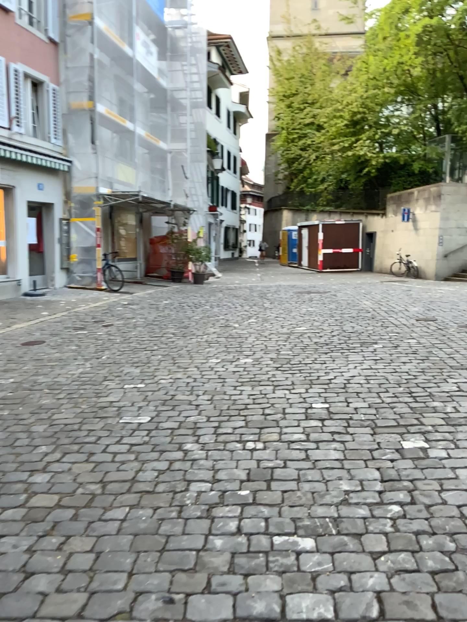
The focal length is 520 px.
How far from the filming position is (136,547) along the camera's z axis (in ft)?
7.40

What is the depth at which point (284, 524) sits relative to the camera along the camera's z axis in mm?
2361

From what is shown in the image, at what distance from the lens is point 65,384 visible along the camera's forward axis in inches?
190

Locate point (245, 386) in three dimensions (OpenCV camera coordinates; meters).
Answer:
(0.10, 0.69, 4.59)

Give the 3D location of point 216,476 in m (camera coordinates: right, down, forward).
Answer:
(-0.10, 0.93, 2.87)

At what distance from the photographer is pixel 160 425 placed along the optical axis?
12.1 feet

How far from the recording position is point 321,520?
2389mm

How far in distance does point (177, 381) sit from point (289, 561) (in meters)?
2.84

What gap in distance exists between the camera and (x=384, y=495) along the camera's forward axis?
258 centimetres

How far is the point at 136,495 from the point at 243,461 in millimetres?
666

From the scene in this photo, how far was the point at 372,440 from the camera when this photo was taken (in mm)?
3262

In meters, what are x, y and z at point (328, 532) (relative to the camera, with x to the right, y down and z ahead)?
(0.42, 0.99, 2.29)

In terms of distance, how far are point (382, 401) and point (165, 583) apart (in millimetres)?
2462

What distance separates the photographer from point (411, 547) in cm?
216

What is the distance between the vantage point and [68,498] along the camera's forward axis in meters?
2.71

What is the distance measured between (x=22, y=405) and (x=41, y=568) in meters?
2.32

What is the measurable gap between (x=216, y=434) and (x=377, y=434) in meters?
1.05
